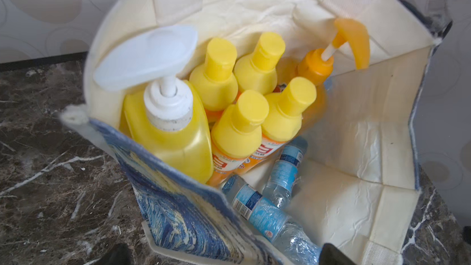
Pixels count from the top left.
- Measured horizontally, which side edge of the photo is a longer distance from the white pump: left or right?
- Right.
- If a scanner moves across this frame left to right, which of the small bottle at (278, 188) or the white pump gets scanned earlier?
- The white pump.
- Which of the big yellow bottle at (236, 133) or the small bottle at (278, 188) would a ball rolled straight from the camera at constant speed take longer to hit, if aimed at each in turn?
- The small bottle.
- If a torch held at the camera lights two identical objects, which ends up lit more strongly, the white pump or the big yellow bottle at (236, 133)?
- The white pump.
